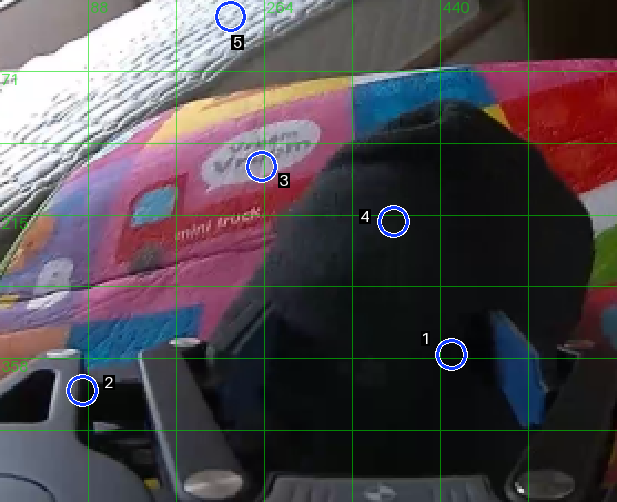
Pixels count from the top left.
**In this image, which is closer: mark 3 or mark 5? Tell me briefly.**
Mark 3, I think.

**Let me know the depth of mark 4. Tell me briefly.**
5.5 in, roughly.

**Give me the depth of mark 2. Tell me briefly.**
Approximately 3.2 in.

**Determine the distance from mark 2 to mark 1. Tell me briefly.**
Just about 3.2 in.

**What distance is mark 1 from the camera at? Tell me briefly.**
5.0 in from the camera.

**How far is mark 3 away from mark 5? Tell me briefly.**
About 29.8 in.

